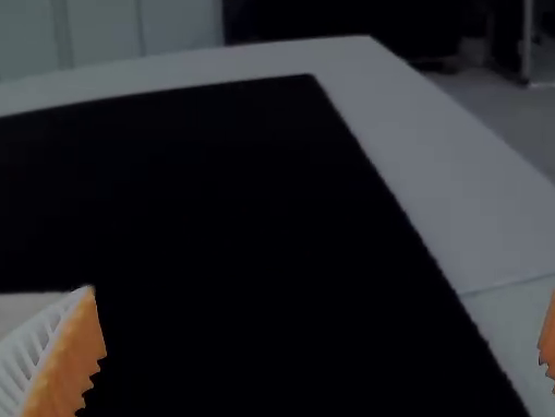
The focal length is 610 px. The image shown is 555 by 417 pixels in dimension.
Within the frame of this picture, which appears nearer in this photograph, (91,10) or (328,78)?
(328,78)

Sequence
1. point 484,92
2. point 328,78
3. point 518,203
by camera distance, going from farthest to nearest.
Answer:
point 484,92 → point 328,78 → point 518,203

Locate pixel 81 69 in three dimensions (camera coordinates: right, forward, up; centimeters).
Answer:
(-37.4, 105.4, 26.1)

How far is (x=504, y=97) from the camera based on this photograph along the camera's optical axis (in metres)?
2.818

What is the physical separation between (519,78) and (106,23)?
7.907ft

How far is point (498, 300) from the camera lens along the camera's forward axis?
1.400 feet

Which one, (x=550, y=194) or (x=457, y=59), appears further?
(x=457, y=59)

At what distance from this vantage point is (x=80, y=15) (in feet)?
10.707

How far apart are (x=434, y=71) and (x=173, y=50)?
153.8cm

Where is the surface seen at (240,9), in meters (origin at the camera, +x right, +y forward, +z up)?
(-0.265, 3.906, 1.351)

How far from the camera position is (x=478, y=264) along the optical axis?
1.551 ft

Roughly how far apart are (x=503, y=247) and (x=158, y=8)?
322.4cm

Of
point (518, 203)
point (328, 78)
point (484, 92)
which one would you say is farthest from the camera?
point (484, 92)

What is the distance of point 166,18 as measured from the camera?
337.6 centimetres

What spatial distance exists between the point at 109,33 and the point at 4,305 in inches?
127.75

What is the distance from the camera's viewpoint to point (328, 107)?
0.756 metres

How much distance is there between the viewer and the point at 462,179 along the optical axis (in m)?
0.600

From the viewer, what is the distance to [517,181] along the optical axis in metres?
0.590

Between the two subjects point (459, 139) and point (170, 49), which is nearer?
point (459, 139)

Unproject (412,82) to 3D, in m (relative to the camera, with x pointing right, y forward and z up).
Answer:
(0.203, 0.879, 0.191)

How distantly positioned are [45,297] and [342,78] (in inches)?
24.08

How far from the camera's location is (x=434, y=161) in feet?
2.099

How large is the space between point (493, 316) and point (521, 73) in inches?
115.92
